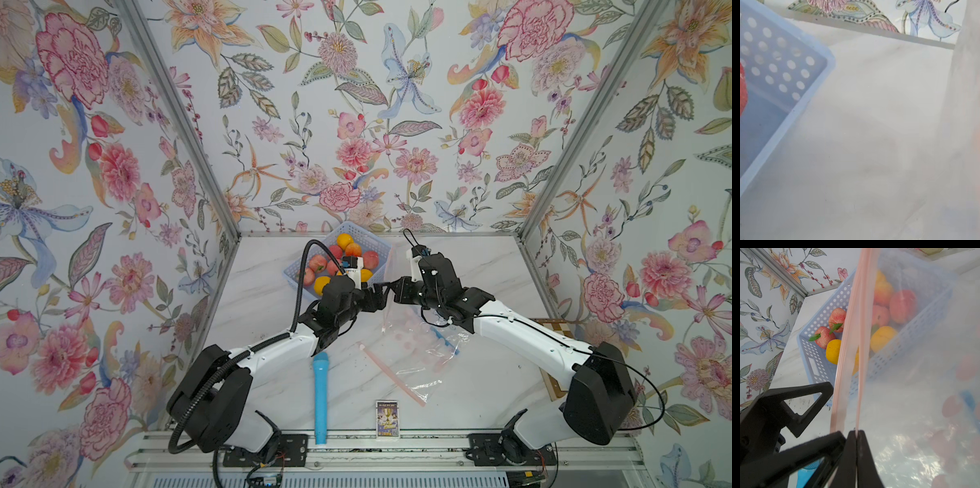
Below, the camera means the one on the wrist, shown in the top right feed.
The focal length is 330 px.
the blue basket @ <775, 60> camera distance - 33.5 cm.
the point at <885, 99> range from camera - 44.6 cm.
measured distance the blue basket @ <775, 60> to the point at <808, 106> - 6.7 cm.
